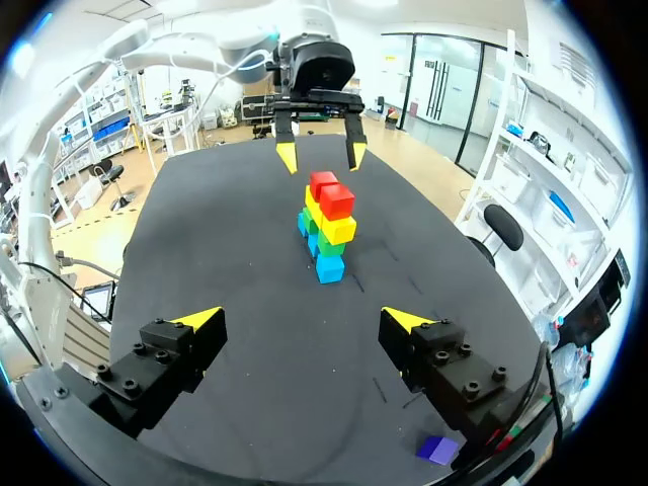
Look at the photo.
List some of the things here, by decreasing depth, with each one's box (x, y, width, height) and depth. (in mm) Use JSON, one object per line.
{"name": "blue block", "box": [308, 234, 11, 24], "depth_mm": 315}
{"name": "green block", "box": [303, 208, 16, 27], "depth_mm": 306}
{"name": "yellow block", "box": [305, 185, 19, 44], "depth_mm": 284}
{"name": "blue block", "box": [316, 255, 29, 29], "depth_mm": 276}
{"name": "green block", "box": [318, 232, 27, 25], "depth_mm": 276}
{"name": "red block", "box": [310, 171, 29, 31], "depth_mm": 263}
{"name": "yellow block", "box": [320, 214, 36, 31], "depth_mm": 250}
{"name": "red block", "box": [319, 184, 36, 37], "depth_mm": 233}
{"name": "yellow block", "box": [382, 307, 55, 26], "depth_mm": 81}

